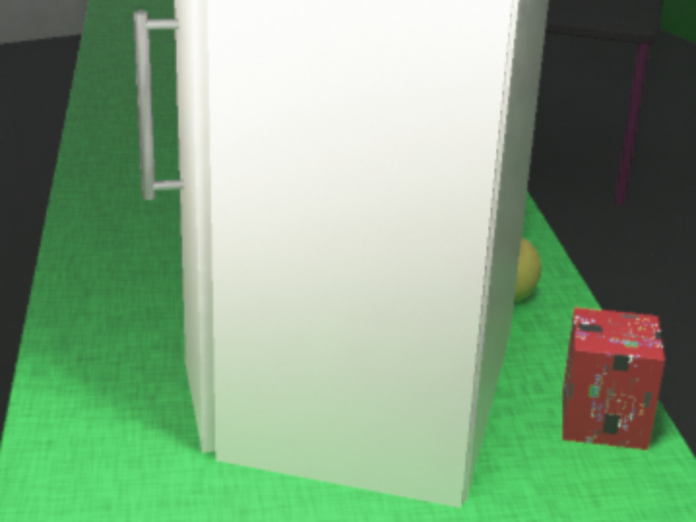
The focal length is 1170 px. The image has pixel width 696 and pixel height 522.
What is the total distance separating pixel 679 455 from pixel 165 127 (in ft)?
2.992

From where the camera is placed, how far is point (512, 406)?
1116 millimetres

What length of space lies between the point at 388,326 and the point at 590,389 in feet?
0.741

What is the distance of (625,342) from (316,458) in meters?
0.289

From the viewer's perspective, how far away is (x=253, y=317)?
37.50 inches

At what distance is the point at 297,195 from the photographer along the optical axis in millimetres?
890

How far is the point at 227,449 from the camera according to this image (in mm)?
1023

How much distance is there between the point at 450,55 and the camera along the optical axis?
0.807m

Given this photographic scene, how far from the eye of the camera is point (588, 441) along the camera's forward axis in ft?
3.502

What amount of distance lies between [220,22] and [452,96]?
0.577 ft

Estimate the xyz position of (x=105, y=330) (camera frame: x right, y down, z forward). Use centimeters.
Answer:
(-24.6, 7.1, 120.7)

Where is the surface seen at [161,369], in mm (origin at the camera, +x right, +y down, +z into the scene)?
(-180, 105, 1150)

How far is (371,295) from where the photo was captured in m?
0.914

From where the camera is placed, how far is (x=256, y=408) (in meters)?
0.995

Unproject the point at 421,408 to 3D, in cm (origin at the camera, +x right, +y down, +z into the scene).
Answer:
(5.9, 11.9, 95.2)

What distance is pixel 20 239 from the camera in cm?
271.5

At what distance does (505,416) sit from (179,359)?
1.058ft
